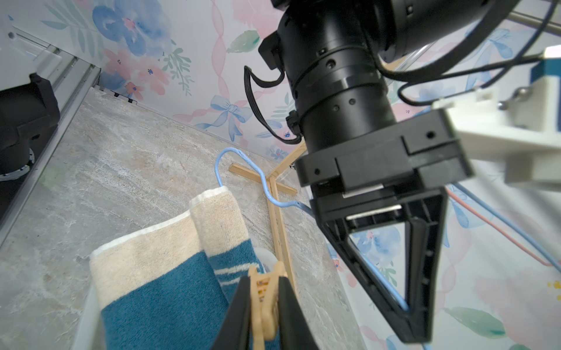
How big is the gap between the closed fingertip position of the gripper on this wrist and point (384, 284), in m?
0.071

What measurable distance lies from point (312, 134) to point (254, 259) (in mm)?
115

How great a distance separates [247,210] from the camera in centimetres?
53.0

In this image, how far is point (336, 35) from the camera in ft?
0.384

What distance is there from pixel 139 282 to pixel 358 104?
22.2 centimetres

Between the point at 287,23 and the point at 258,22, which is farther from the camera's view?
the point at 258,22

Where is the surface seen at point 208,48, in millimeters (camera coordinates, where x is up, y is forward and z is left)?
(301, 500, 152)

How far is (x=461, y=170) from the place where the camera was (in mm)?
76

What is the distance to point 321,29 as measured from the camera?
119 millimetres

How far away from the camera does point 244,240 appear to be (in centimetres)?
17.5

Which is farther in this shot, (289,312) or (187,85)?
(187,85)

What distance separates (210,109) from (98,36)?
0.290 meters

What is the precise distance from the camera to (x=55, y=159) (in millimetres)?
319

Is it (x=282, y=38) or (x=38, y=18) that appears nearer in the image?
(x=282, y=38)

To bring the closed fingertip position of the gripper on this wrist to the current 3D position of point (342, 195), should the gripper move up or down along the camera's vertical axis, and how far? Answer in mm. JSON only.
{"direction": "up", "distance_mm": 40}

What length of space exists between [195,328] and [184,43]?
54.6 centimetres

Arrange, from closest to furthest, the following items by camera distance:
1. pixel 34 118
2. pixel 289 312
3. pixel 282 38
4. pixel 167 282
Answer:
1. pixel 289 312
2. pixel 282 38
3. pixel 167 282
4. pixel 34 118

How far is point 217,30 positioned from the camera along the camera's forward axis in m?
0.475

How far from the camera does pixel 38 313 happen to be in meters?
0.225

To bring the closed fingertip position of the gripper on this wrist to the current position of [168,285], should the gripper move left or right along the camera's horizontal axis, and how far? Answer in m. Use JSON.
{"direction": "left", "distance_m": 0.096}

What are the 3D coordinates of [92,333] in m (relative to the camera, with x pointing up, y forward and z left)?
(-0.136, 0.180, 0.162)

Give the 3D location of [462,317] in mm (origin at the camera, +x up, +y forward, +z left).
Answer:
(-296, 438, -434)

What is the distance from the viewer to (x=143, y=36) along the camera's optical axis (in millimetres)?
454

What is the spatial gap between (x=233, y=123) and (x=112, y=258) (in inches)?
22.07

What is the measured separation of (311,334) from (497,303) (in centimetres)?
60.8

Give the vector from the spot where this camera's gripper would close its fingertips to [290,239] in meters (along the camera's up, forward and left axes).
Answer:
(-0.126, 0.482, -0.064)

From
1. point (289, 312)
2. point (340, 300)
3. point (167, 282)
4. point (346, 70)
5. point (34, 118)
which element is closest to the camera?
point (289, 312)
